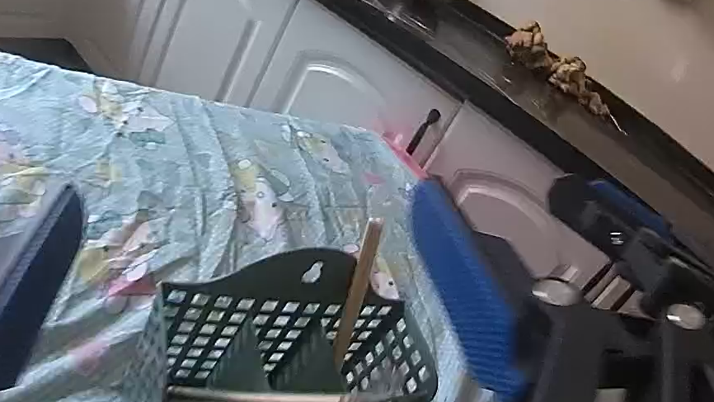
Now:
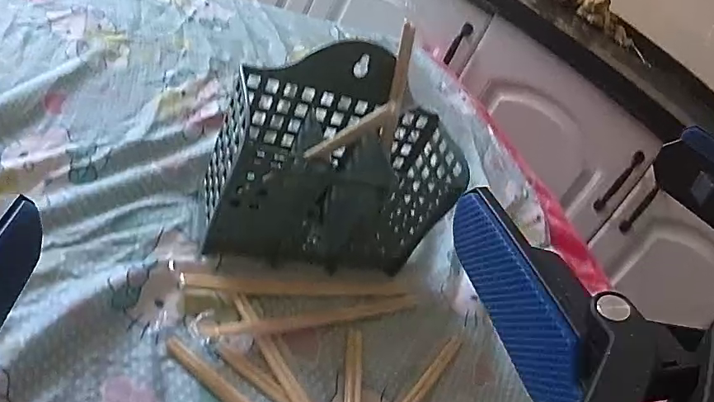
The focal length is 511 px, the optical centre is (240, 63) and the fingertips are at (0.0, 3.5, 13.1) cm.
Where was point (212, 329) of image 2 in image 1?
out of view
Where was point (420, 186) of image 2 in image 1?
[380, 376]
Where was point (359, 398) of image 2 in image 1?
out of view
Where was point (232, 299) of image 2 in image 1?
out of view
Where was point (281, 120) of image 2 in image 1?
[212, 328]
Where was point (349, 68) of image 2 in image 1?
[297, 276]
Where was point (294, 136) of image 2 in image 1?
[229, 340]
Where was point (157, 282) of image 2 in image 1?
out of view
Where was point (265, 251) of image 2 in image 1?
out of view
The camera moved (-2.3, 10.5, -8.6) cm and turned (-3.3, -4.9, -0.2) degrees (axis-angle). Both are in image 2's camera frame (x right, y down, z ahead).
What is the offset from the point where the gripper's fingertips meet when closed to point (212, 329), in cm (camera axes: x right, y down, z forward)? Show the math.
In image 1: out of view, so can't triangulate
Depth by eye ≈ 29.8 cm
Right of the camera ≈ -1.8 cm
Down from the camera ≈ 17.2 cm
Offset = (right, down, depth) − fingertips = (-1.8, 17.2, 29.8) − (0.0, 3.5, 13.1) = (-1.8, 13.7, 16.7) cm
Between the fingers? no
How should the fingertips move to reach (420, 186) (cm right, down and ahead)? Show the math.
In image 1: (380, 376)
Lens distortion: too large to triangulate
Depth by eye ≈ 34.0 cm
Right of the camera ≈ 12.9 cm
Down from the camera ≈ 8.7 cm
Offset = (right, down, depth) − fingertips = (12.9, 8.7, 34.0) − (0.0, 3.5, 13.1) = (12.9, 5.2, 20.9) cm
Between the fingers? no
